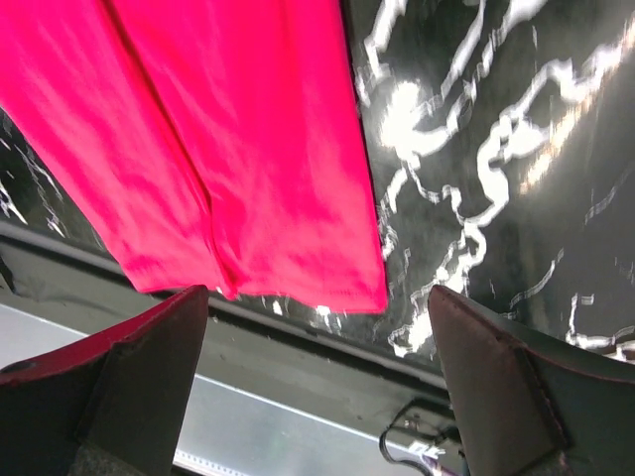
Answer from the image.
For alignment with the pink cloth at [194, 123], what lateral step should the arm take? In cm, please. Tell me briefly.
6.7 centimeters left, roughly.
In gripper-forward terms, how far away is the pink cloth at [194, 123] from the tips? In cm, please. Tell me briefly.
Something like 10.6 centimeters.
